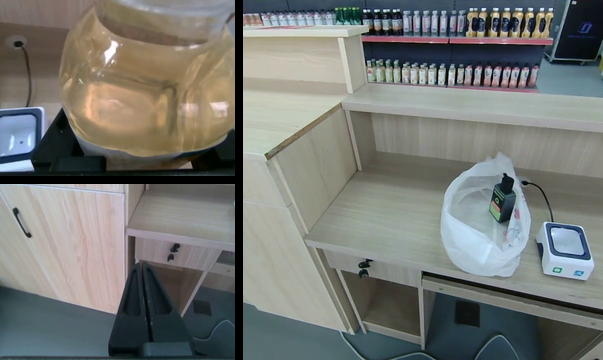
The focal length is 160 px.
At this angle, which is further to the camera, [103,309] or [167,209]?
[103,309]

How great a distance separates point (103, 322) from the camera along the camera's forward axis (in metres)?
1.046

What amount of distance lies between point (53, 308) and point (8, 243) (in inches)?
20.86

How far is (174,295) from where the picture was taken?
0.995 metres

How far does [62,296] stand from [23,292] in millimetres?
421

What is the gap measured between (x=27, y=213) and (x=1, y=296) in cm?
89.3

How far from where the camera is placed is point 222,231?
51.7 centimetres

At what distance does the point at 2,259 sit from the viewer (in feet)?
2.912

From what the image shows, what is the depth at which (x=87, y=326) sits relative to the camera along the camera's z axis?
3.411ft

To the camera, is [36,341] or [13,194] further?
[36,341]

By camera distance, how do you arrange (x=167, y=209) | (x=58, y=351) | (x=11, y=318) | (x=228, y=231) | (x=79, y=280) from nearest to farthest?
(x=228, y=231) < (x=167, y=209) < (x=79, y=280) < (x=58, y=351) < (x=11, y=318)

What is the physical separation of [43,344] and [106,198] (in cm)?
92.5

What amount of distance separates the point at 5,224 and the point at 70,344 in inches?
28.22

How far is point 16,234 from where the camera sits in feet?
2.320

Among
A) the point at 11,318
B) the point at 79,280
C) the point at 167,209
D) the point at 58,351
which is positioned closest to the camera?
the point at 167,209

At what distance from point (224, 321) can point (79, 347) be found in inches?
36.46

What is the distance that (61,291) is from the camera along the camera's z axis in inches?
38.07

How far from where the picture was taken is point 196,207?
0.618 meters

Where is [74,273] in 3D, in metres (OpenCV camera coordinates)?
(-0.210, 0.011, 0.798)

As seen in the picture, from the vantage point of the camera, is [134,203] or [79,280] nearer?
[134,203]

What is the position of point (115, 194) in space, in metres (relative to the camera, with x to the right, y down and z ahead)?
(-0.005, -0.219, 0.469)

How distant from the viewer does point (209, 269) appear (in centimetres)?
57.7

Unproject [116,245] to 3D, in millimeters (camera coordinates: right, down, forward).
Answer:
(-3, -95, 603)
